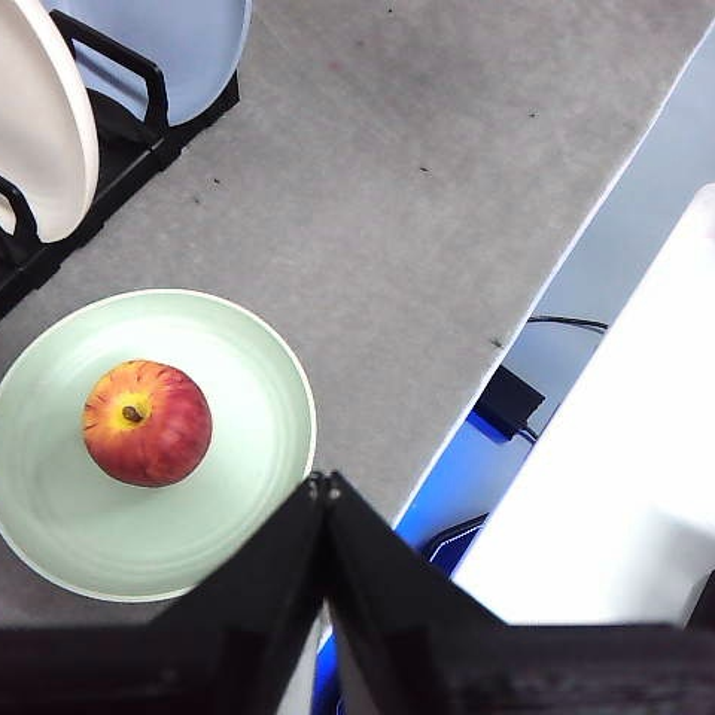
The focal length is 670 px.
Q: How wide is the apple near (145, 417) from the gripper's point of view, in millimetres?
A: 72 millimetres
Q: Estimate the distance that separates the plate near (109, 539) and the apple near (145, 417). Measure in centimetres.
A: 9.0 centimetres
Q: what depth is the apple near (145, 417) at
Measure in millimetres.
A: 368 millimetres
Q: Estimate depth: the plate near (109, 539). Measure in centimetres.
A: 40.5 centimetres
